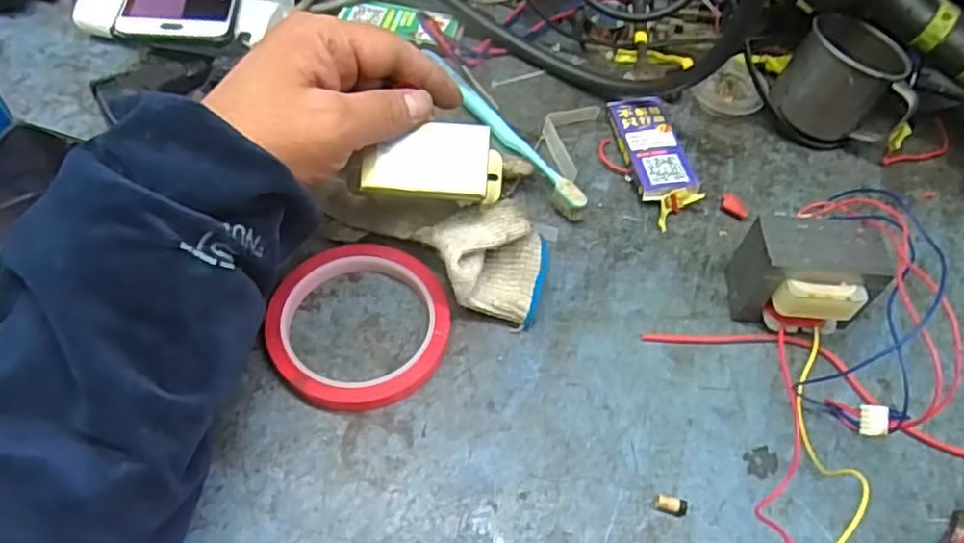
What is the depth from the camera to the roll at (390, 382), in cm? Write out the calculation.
Edge pixels: (263, 327), (451, 327)
Actual size across the line of sight ≈ 10.4 cm
Size in pixels = 451 − 263 = 188 px
Focal length ≈ 680 px
Distance = focal length × actual size ÷ size in pixels = 680 × 10.4 ÷ 188 = 37.6 cm
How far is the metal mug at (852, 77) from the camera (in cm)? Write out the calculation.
Edge pixels: (769, 96), (917, 97)
Actual size across the line of sight ≈ 10.3 cm
Size in pixels = √((917 − 769)² + (97 − 96)²) = 148 px
Distance = focal length × actual size ÷ size in pixels = 680 × 10.3 ÷ 148 = 47.3 cm
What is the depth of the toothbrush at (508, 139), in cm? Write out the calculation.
Edge pixels: (423, 50), (583, 211)
Actual size across the line of sight ≈ 15.4 cm
Size in pixels = √((583 − 423)² + (211 − 50)²) = 227 px
Distance = focal length × actual size ÷ size in pixels = 680 × 15.4 ÷ 227 = 46.1 cm
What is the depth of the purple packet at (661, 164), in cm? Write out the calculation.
Edge pixels: (606, 104), (665, 231)
Actual size across the line of sight ≈ 9.5 cm
Size in pixels = √((665 − 606)² + (231 − 104)²) = 140 px
Distance = focal length × actual size ÷ size in pixels = 680 × 9.5 ÷ 140 = 46.1 cm
